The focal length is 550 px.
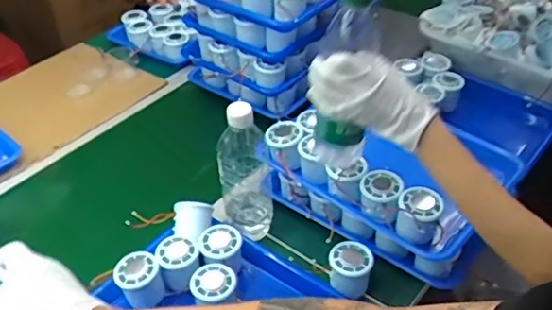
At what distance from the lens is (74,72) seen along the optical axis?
1.179 m

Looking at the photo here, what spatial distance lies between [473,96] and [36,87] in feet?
2.857

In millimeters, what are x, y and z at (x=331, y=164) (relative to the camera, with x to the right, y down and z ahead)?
(73, 13, 727)

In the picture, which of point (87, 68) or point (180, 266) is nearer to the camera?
point (180, 266)

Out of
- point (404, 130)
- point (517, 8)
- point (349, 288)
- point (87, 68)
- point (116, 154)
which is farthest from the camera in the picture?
point (116, 154)

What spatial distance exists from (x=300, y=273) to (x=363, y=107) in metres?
0.256

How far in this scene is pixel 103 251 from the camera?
1.423m

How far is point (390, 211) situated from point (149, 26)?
2.509 ft

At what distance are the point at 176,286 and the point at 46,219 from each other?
81.5 centimetres

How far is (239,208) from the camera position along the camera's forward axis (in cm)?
82.2

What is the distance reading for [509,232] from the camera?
0.588 meters

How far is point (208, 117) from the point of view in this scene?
1144 mm

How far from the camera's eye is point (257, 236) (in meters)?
0.812

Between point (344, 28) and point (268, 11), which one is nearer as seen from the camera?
point (344, 28)

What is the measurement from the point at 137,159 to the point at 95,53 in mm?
259

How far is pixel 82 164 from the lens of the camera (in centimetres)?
133.7

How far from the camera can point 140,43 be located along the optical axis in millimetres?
1249

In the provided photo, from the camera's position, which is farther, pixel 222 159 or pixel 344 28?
pixel 222 159

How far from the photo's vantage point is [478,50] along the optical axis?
104.2 centimetres

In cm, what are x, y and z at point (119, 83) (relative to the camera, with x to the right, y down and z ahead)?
(-33.1, -15.1, 116.4)

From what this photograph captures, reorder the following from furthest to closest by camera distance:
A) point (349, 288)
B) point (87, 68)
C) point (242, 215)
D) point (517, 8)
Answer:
1. point (87, 68)
2. point (517, 8)
3. point (242, 215)
4. point (349, 288)

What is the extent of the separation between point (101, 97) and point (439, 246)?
2.548ft

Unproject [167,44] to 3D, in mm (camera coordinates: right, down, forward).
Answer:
(-231, -235, 1177)
